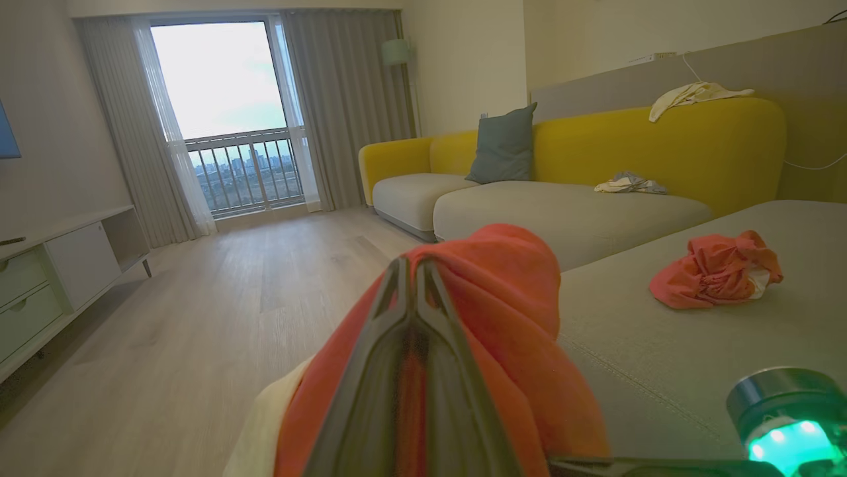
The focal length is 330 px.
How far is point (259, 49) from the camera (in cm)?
306.7
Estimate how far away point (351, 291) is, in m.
1.55
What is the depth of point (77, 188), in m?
2.06
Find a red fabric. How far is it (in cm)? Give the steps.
Pixel: (704, 280)
Edges: (709, 235), (719, 304)
Size in pixels = sqrt((719 - 709)^2 + (304 - 235)^2) = 70 px
True size: about 10.0 cm
Depth = focal length * true size / size in pixels = 330 * 10.0 / 70 = 47.1 cm
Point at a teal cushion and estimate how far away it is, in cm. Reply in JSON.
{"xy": [504, 140], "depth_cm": 186.9}
